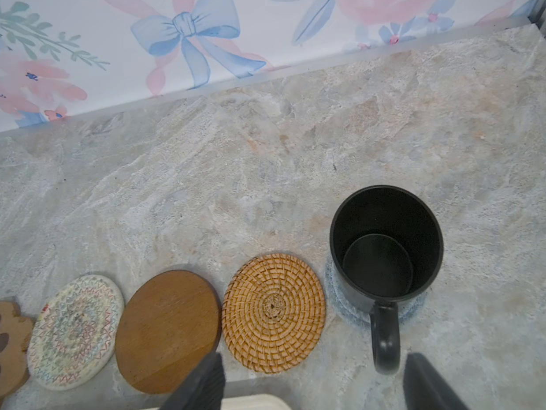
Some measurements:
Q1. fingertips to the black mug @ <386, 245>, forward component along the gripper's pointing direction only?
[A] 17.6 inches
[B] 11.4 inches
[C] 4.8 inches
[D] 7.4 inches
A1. D

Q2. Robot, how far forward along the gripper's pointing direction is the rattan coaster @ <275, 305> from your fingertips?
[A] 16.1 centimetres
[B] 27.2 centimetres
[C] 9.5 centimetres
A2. A

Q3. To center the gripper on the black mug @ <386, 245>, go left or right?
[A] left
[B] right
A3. B

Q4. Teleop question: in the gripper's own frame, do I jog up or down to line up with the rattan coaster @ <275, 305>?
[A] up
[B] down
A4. B

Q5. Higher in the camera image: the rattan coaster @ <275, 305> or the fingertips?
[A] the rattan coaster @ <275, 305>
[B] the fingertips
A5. A

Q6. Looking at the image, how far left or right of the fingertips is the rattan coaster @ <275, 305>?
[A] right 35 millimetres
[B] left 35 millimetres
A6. B

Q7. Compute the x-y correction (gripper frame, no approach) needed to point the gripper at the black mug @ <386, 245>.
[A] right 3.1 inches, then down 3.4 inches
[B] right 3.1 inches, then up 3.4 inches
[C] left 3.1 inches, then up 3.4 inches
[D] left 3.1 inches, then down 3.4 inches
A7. A

